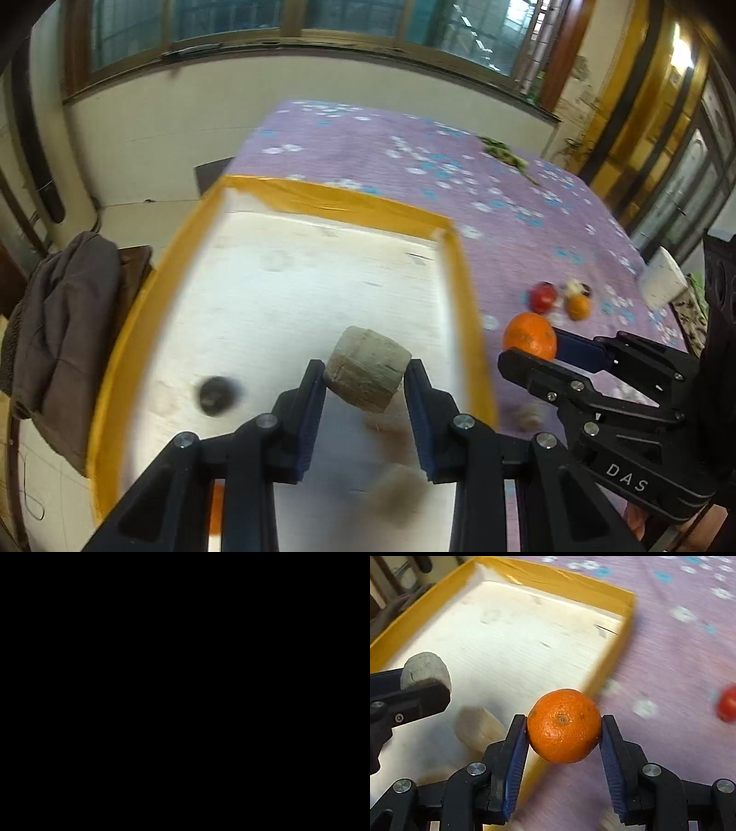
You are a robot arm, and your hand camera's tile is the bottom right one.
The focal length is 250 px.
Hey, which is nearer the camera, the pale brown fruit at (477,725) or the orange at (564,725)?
the orange
